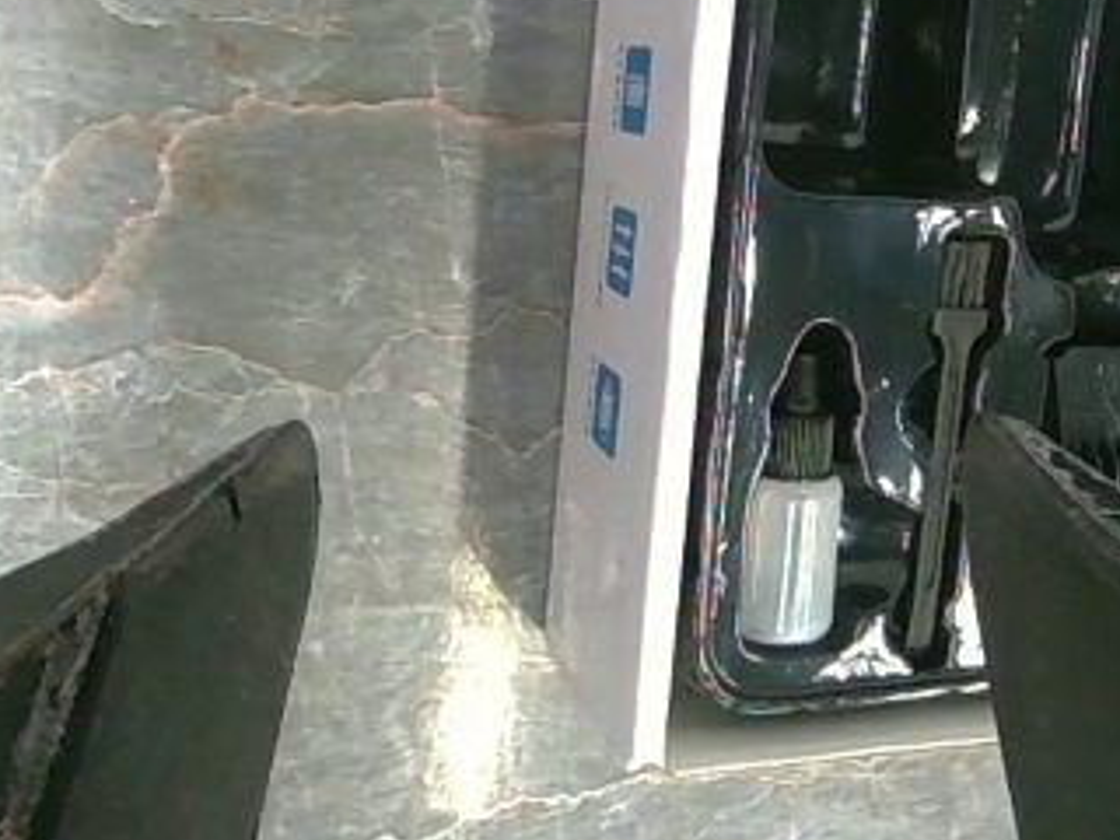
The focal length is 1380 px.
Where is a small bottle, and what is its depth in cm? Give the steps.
Pixel: (799, 491)
Edges: (783, 644), (804, 350)
Span in pixels = √((804 - 783)² + (644 - 350)²) = 295 px
Real span ≈ 5.5 cm
Depth = focal length × real span / span in pixels = 1380 × 5.5 / 295 = 25.7 cm
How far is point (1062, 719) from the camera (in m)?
0.113
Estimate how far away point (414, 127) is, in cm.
26.6
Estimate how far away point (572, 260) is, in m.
0.282
